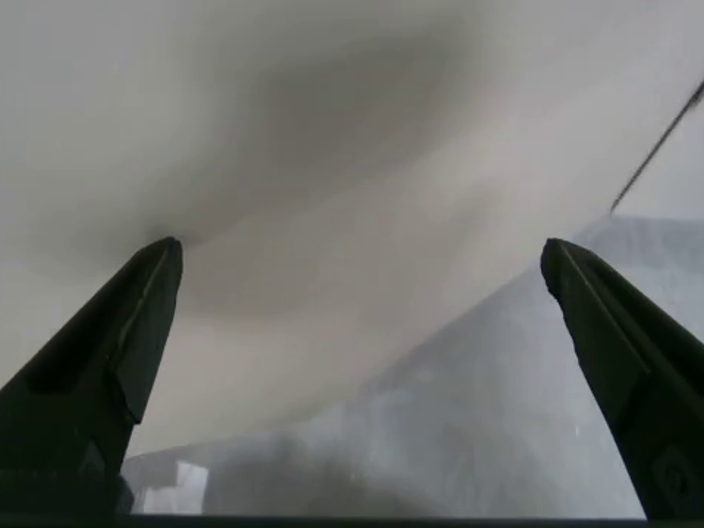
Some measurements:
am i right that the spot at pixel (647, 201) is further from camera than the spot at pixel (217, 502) no
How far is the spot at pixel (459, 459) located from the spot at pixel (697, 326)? about 318 mm
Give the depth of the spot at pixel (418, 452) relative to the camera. about 616 mm
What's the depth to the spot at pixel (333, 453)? about 645 mm
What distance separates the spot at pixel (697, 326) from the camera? about 570 mm
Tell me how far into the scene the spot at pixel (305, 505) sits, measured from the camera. about 640 mm
